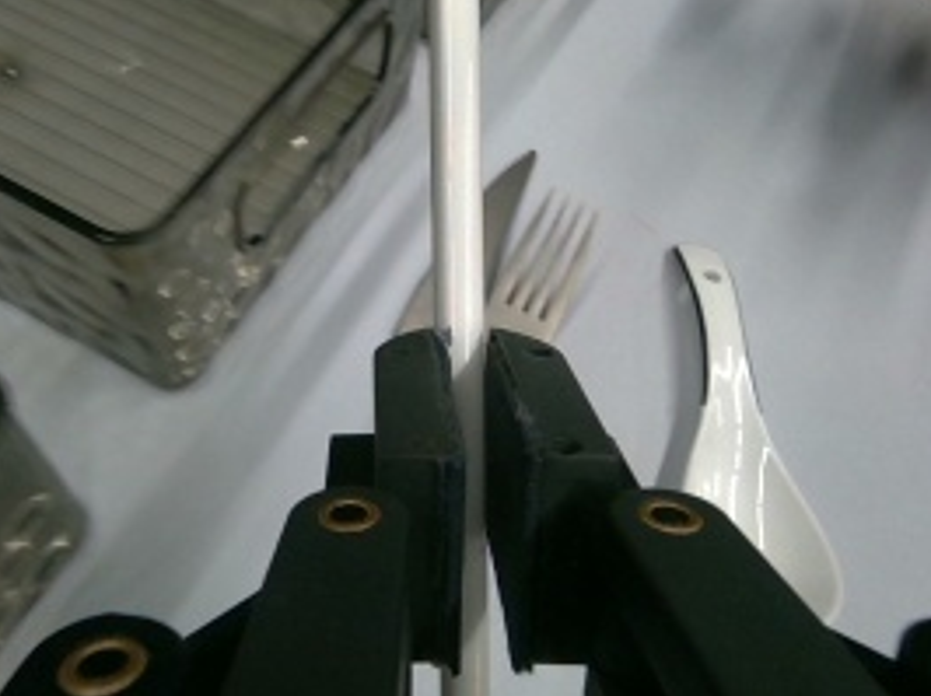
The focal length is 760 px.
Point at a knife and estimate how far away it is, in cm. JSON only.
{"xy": [505, 187], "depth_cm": 27.1}
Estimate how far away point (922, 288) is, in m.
0.274
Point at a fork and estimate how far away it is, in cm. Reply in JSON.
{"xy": [537, 285], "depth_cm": 25.6}
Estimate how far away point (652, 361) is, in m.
0.247
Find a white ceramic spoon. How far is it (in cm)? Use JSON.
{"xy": [736, 477], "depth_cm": 23.0}
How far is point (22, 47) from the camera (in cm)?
28.1
